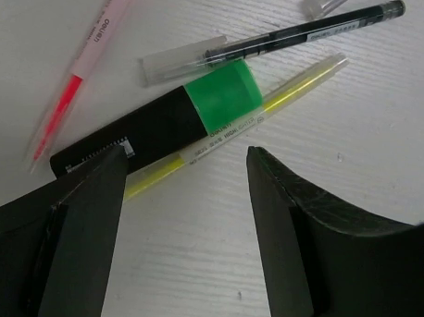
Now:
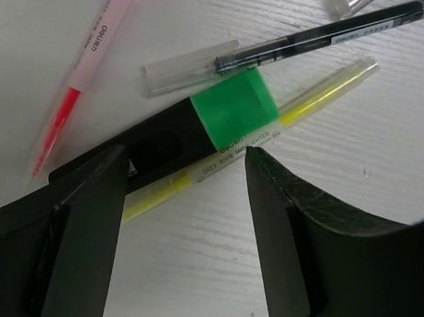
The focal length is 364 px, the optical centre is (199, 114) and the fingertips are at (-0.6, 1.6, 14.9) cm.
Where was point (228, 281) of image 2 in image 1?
[217, 262]
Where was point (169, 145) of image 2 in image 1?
[165, 130]
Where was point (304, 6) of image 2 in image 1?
[282, 8]
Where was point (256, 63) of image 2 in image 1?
[242, 56]
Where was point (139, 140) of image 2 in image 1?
[136, 126]
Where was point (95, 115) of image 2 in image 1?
[95, 101]
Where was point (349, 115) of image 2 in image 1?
[323, 105]
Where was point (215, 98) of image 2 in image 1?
[206, 87]
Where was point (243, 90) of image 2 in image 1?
[231, 79]
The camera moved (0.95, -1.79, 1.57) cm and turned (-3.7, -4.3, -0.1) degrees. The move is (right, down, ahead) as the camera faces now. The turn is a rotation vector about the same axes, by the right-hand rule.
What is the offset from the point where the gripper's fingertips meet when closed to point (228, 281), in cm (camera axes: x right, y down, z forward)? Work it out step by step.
In image 1: (217, 262)
Lens distortion: small
Without the rotation = (217, 262) rotated by (3.7, 4.3, 0.1) degrees = (244, 236)
Parallax in y = 236 - 281 = -45 px
Pixels from centre = 236 - 114 = 122 px
Depth = (focal length × move down - pixels from centre × move ahead) / parallax = (364 × (-1.79) - 122 × 1.57) / (-45) = (-651.56 - 191.54) / (-45) = -843.1 / (-45) = 18.7 cm
Right of the camera = (x - centre x) × depth / focal length = (228 - 199) × 18.7 / 364 = 1.5 cm
Down from the camera = (y - centre y) × depth / focal length = (281 - 114) × 18.7 / 364 = 8.6 cm
Offset = (right, down, depth) - fingertips = (1.5, 8.6, 18.7) - (-0.6, 1.6, 14.9) = (2.1, 7.0, 3.8) cm
Between the fingers? no
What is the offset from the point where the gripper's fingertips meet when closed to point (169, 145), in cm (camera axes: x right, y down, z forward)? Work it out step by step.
In image 1: (165, 130)
Lens distortion: small
Without the rotation = (165, 130) rotated by (3.7, 4.3, 0.1) degrees = (192, 106)
Parallax in y = 106 - 145 = -39 px
Pixels from centre = 106 - 114 = -8 px
Depth = (focal length × move down - pixels from centre × move ahead) / parallax = (364 × (-1.79) - (-8) × 1.57) / (-39) = (-651.56 - (-12.56)) / (-39) = -639 / (-39) = 16.4 cm
Right of the camera = (x - centre x) × depth / focal length = (169 - 199) × 16.4 / 364 = -1.4 cm
Down from the camera = (y - centre y) × depth / focal length = (145 - 114) × 16.4 / 364 = 1.4 cm
Offset = (right, down, depth) - fingertips = (-1.4, 1.4, 16.4) - (-0.6, 1.6, 14.9) = (-0.8, -0.2, 1.5) cm
Between the fingers? maybe
